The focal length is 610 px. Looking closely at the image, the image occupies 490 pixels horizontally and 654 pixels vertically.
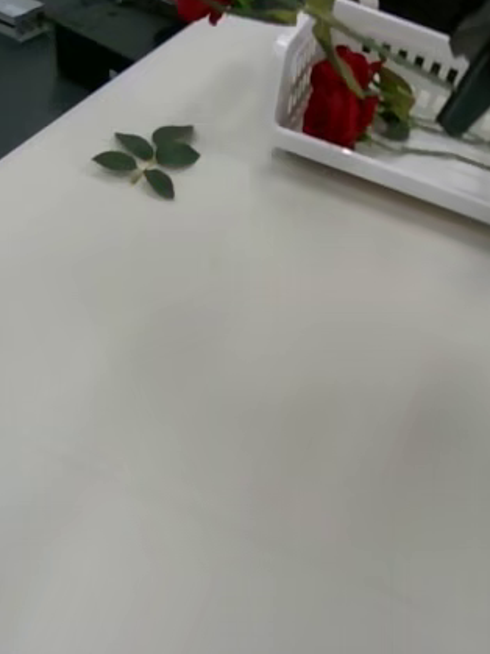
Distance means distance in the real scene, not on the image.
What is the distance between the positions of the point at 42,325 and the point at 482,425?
0.371m

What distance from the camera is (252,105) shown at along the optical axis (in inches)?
32.34

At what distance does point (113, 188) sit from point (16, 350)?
23.2cm

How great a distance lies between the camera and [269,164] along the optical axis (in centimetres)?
72.9

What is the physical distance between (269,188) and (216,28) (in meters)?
0.412

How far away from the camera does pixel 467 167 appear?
2.668 feet

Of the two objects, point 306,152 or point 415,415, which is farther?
point 306,152

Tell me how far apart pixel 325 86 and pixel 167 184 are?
0.245 meters

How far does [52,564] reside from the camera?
1.203ft

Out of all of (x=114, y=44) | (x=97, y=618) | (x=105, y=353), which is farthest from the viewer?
(x=114, y=44)

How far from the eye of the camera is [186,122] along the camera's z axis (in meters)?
0.760

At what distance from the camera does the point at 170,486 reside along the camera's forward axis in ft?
1.366

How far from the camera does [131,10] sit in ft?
7.835

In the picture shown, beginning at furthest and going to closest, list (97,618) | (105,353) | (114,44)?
(114,44) → (105,353) → (97,618)

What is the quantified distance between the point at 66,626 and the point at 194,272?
32.4cm

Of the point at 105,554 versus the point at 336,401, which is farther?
the point at 336,401

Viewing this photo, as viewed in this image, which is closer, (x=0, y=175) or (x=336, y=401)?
(x=336, y=401)

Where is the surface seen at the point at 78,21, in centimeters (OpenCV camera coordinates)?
(-56.8, -105.2, 223.7)

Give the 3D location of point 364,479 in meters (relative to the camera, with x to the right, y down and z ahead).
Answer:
(0.089, 0.114, 0.445)

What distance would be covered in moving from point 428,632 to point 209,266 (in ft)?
1.193

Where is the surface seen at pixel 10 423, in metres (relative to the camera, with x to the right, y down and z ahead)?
(-0.161, 0.067, 0.430)

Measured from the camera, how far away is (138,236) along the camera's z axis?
595 millimetres

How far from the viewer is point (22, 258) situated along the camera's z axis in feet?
1.791
